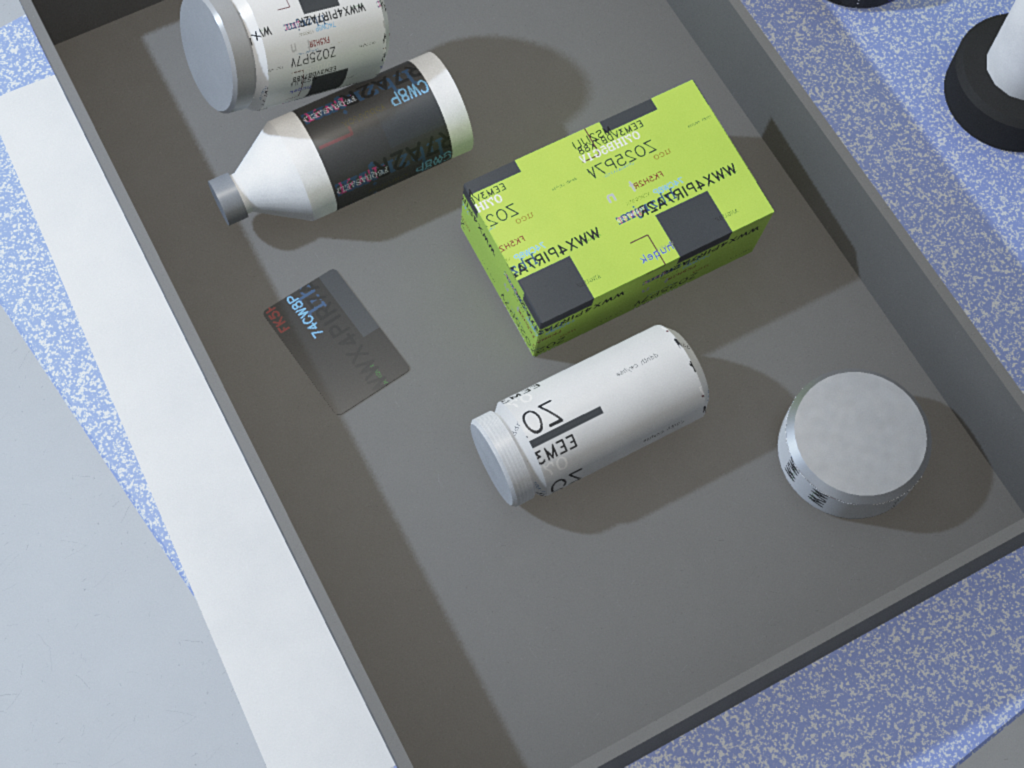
**distance camera point x=168, y=21
(in meters) Digits only.**
1.002

**distance camera point x=730, y=66
(in meters) Digits only.**
0.968

**distance camera the bottle seen at x=349, y=145
(in meters) Digits only.**
0.893

**distance camera the box seen at x=613, y=216
(in meters) Digits only.**
0.874

**distance camera the jar seen at x=591, y=414
(in meters) Digits only.**
0.831

